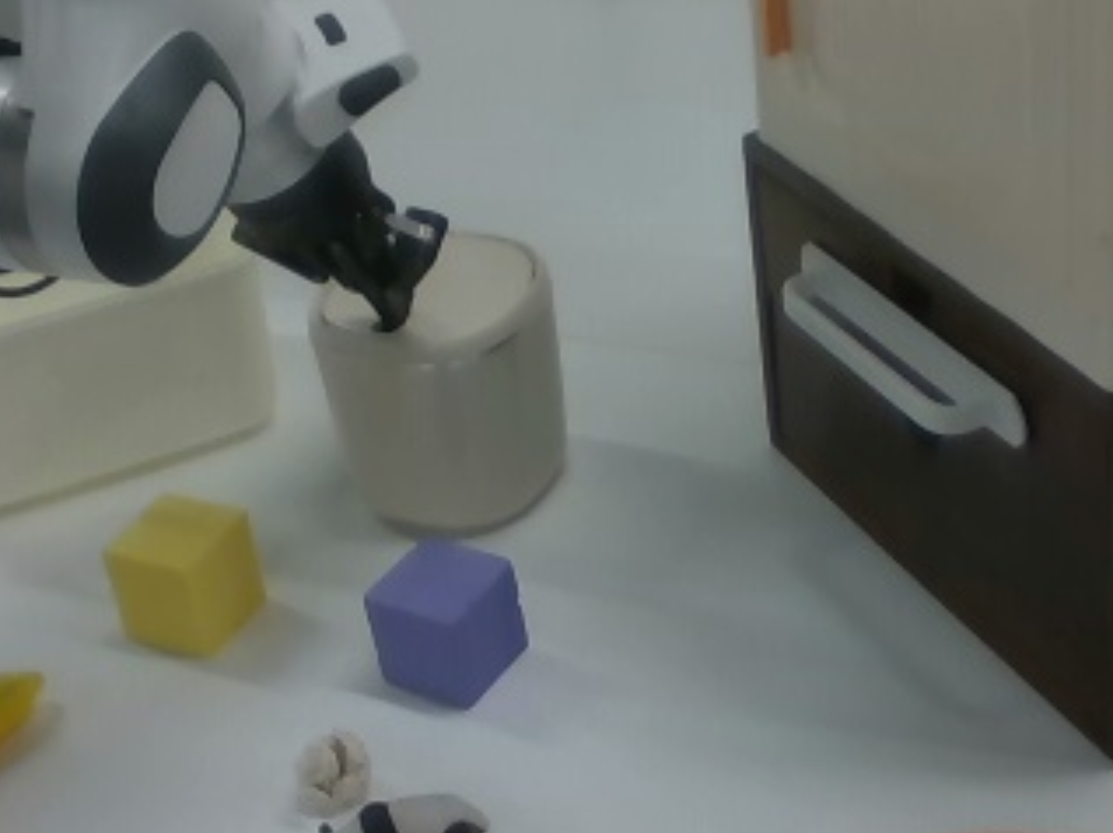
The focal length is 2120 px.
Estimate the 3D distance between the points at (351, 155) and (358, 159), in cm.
0.7
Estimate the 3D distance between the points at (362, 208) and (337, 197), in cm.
2.2
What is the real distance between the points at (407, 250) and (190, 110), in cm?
22.5
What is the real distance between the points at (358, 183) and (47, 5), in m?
0.221
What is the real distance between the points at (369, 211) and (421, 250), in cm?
3.5
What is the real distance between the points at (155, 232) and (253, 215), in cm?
15.1
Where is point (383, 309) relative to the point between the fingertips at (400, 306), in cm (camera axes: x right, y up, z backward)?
-0.9, -0.3, 1.6
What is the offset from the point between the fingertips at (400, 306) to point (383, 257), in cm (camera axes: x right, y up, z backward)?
-0.7, 2.4, 4.4
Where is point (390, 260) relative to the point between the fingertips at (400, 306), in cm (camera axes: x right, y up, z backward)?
-0.2, 2.1, 5.0
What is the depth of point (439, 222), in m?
1.111
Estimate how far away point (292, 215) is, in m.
1.057
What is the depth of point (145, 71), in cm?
90.4
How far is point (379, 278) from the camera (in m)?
1.153
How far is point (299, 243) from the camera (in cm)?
107.8
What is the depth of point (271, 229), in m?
1.069
